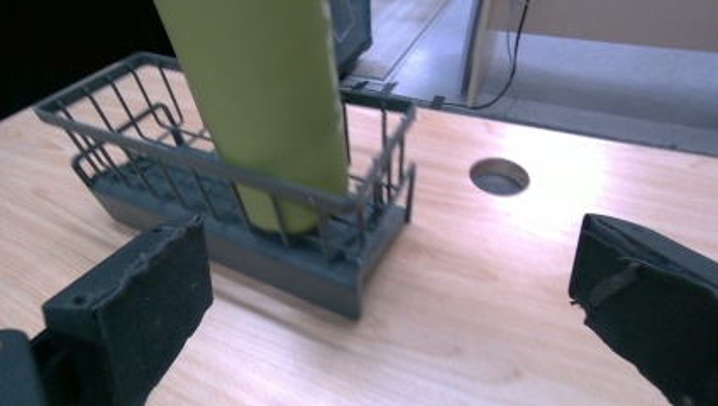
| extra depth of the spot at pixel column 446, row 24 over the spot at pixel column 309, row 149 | 205.6 cm. |
